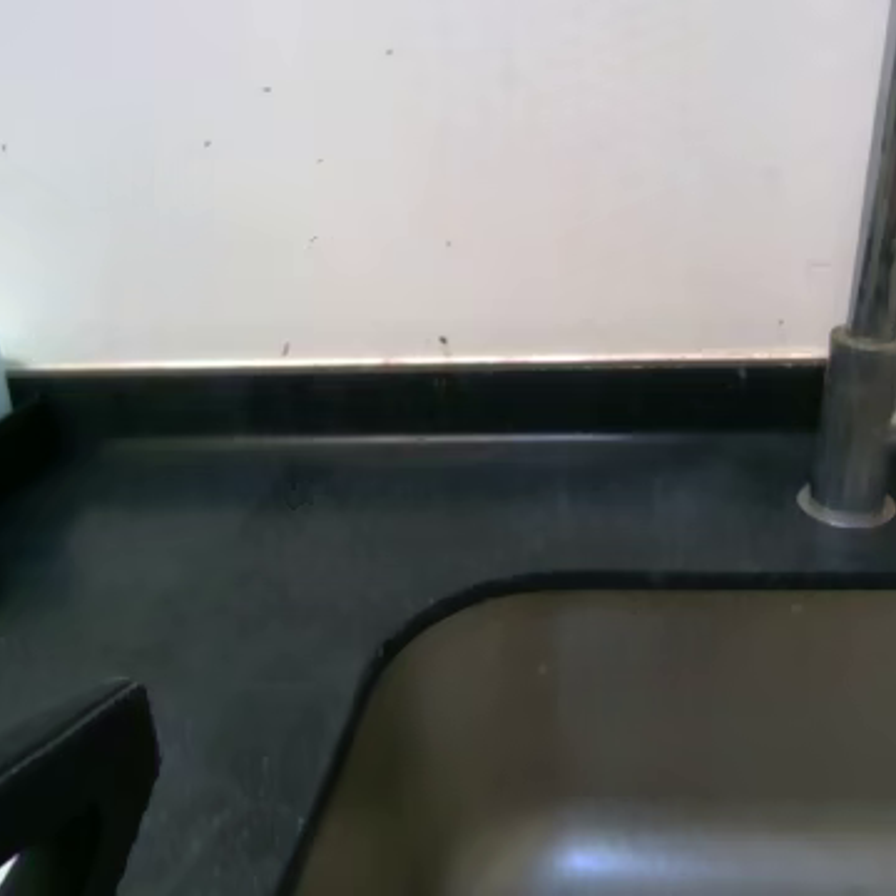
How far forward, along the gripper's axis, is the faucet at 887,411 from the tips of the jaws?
Something like 28.2 centimeters.
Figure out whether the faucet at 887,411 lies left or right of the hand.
From what I can see, right.
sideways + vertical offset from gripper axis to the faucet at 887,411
It's 15.4 centimeters right and 8.7 centimeters down.
